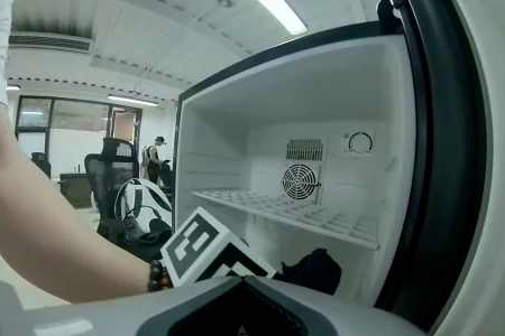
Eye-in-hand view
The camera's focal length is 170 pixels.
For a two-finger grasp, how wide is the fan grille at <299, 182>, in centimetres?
8.0 centimetres

